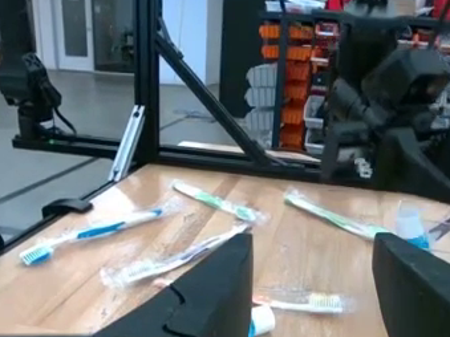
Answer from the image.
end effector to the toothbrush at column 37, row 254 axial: 29.4 centimetres.
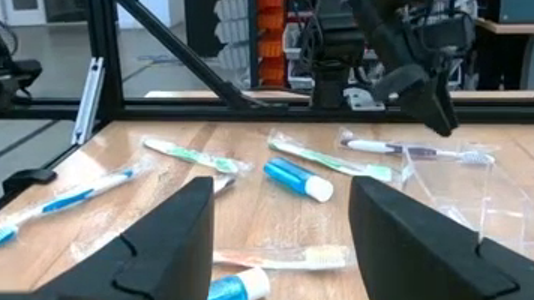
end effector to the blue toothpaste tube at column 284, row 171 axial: 39.5 centimetres.
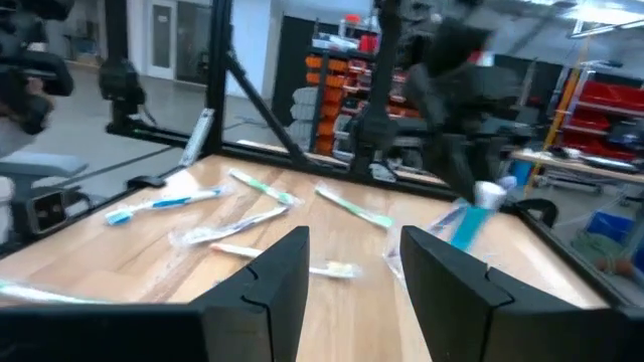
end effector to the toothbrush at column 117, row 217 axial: 29.0 centimetres.
